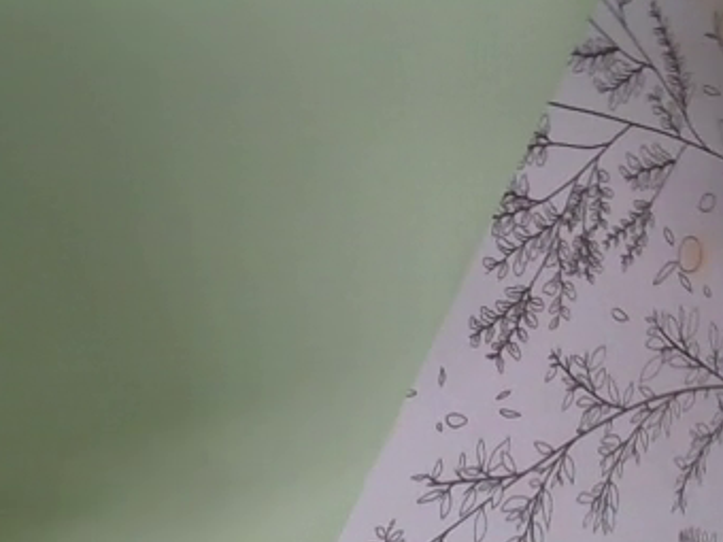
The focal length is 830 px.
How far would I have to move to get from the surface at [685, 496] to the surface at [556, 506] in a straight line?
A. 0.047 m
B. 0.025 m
A

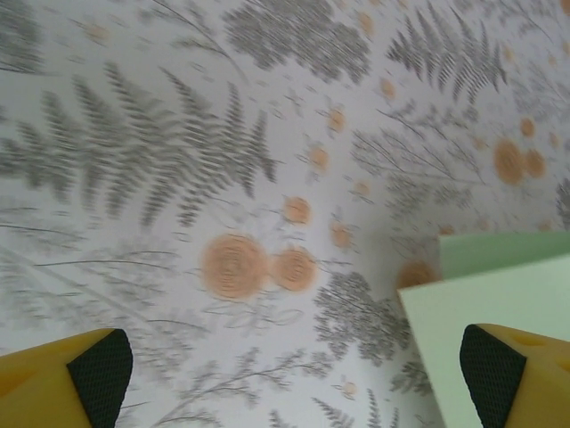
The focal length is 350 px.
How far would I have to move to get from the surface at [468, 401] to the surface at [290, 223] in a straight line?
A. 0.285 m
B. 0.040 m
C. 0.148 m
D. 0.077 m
C

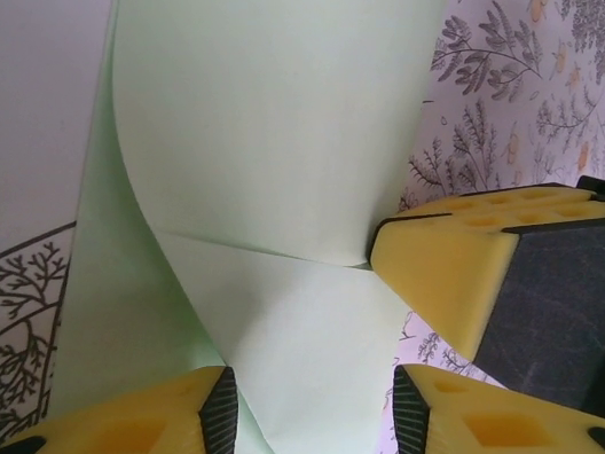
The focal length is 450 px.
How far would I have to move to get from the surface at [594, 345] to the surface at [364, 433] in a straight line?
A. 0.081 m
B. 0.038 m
A

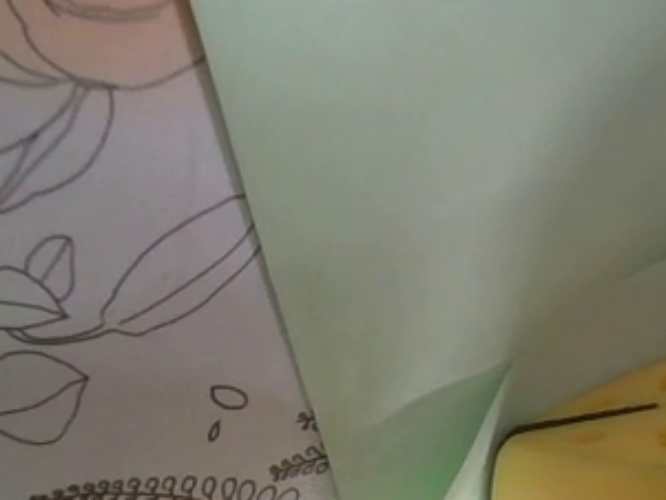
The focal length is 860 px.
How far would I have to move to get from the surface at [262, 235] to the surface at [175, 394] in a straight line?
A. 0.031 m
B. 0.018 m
B

